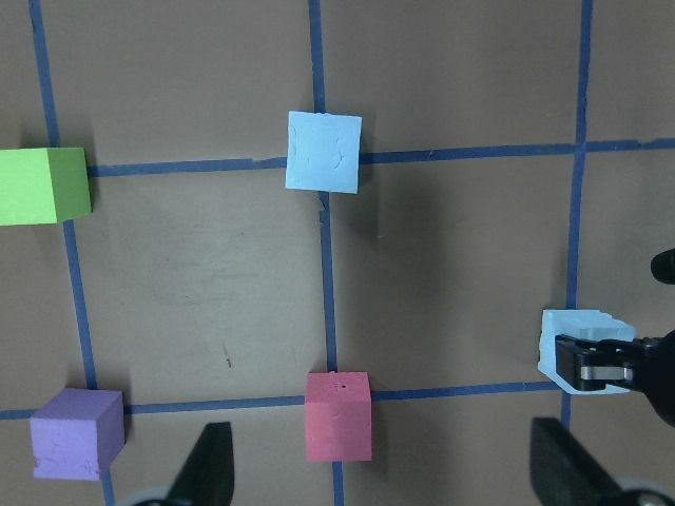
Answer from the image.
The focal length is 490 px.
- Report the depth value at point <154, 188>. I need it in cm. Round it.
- Approx. 45 centimetres.
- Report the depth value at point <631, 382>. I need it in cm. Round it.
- Approx. 34 centimetres.
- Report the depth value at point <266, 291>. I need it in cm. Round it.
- Approx. 47 centimetres.
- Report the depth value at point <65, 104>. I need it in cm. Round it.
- Approx. 43 centimetres.
